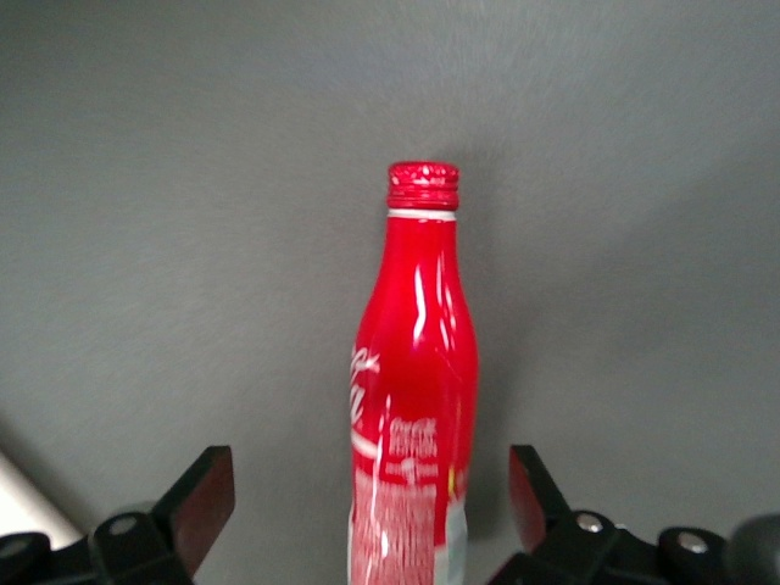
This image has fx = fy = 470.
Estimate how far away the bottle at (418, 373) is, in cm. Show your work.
Actual size ≈ 4.5 cm
Edge pixels: (351, 372), (477, 374)
Apparent size = √((477 - 351)² + (374 - 372)²) = 126 px
Distance = focal length × actual size / apparent size = 470 × 4.5 / 126 = 16.8 cm
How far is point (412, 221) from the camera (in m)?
0.158
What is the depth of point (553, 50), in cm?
19.1
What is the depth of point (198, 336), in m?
0.218
